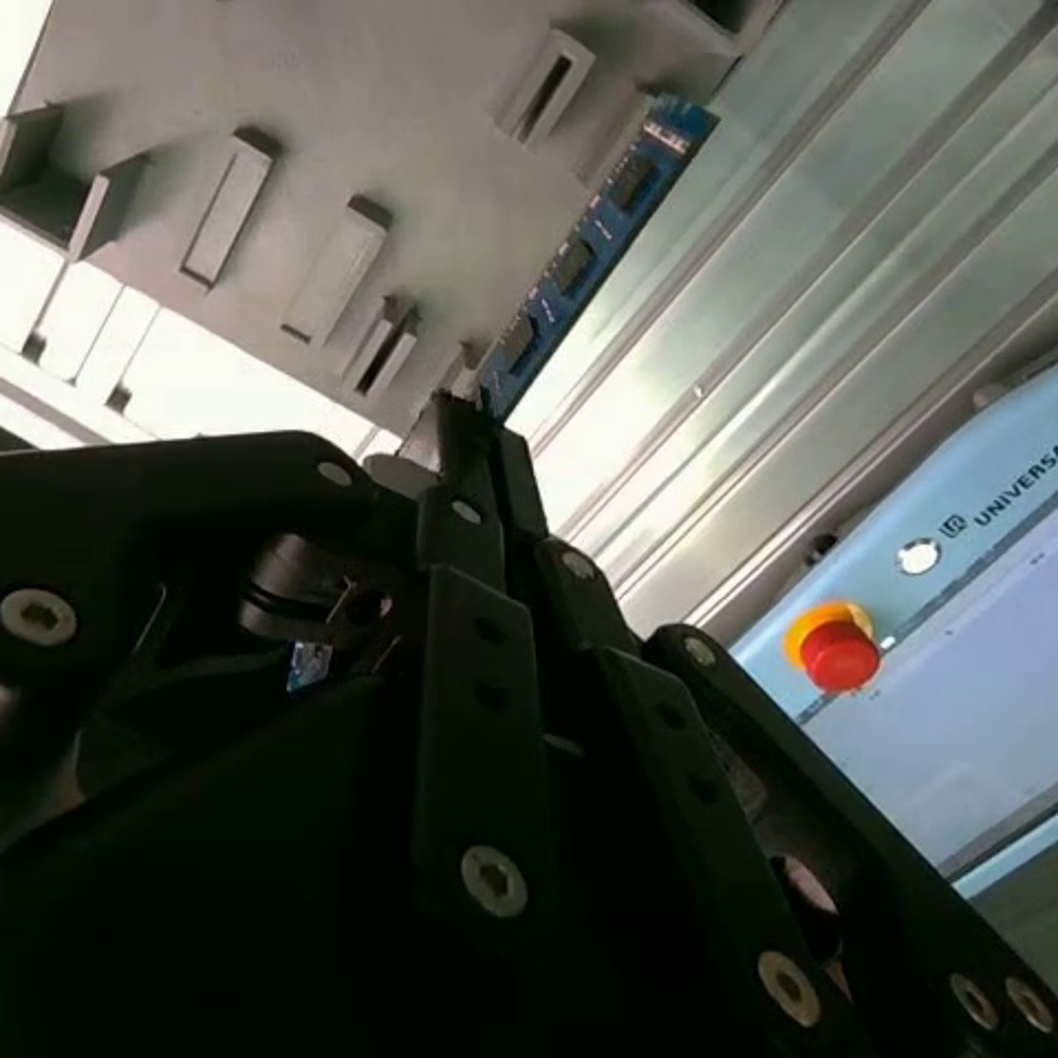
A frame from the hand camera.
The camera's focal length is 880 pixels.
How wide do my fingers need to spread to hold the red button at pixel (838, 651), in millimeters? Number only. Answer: 31
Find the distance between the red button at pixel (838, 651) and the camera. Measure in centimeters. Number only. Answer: 35.2
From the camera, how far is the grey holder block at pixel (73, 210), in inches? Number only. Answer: 12.3
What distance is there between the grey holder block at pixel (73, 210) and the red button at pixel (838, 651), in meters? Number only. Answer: 0.340
